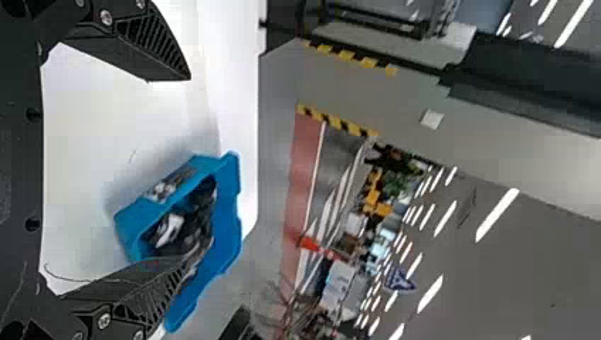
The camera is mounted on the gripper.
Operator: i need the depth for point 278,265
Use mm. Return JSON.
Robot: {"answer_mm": 4605}
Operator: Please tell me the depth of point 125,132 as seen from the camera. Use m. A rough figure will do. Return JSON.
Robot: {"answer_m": 0.41}
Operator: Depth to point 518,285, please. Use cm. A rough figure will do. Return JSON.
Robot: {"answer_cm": 362}
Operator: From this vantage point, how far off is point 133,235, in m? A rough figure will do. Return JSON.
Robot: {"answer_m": 0.41}
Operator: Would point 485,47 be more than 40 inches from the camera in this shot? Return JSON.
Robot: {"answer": true}
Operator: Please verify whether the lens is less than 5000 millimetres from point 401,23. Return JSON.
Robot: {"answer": true}
